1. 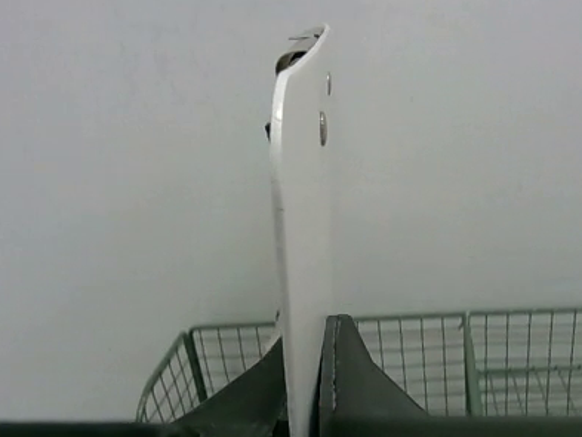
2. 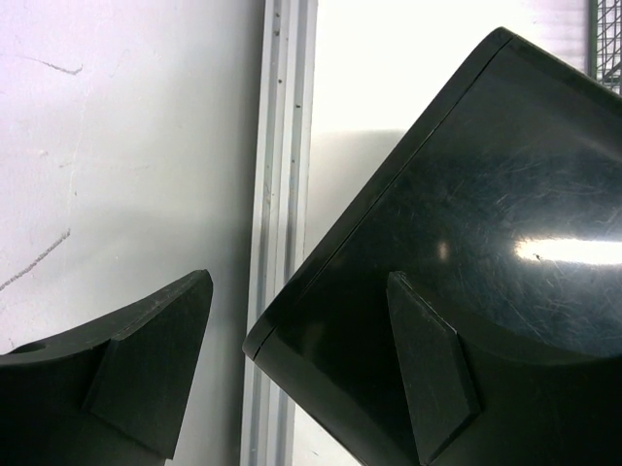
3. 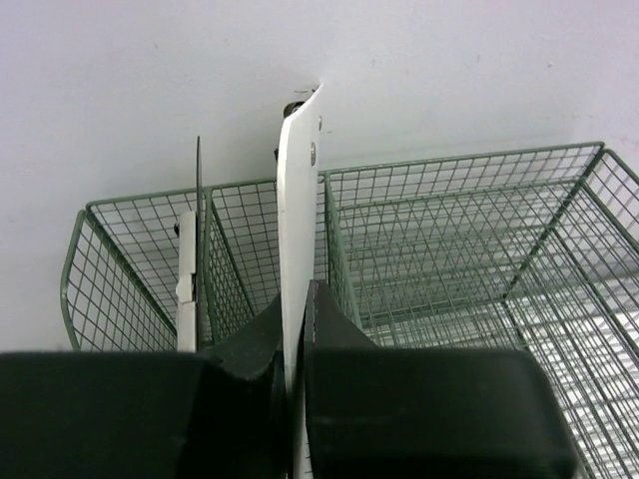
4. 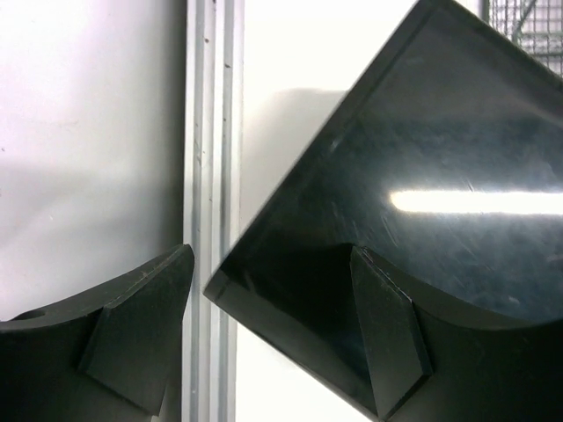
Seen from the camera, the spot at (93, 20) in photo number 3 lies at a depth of 19.6 cm.
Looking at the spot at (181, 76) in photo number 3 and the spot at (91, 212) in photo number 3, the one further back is the spot at (91, 212) in photo number 3.
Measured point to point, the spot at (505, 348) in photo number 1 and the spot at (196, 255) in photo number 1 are 19.8 cm apart.
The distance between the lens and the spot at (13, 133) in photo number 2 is 21.7 cm.
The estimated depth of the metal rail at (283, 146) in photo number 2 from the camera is 39.2 cm.
